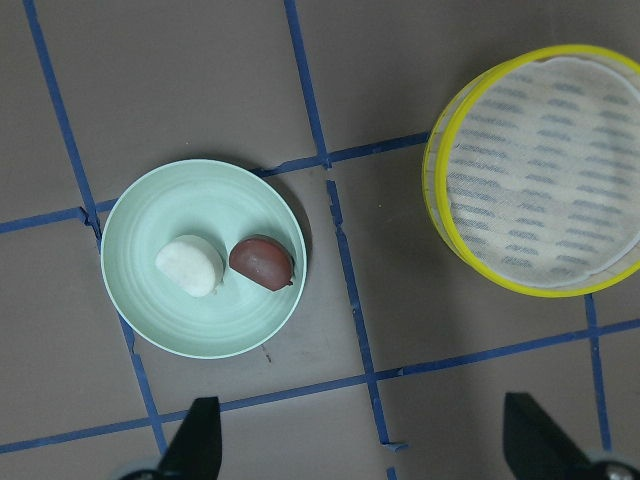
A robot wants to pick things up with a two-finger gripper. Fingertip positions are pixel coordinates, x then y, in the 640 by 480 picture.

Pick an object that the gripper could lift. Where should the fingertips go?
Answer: [[154, 245], [225, 295]]

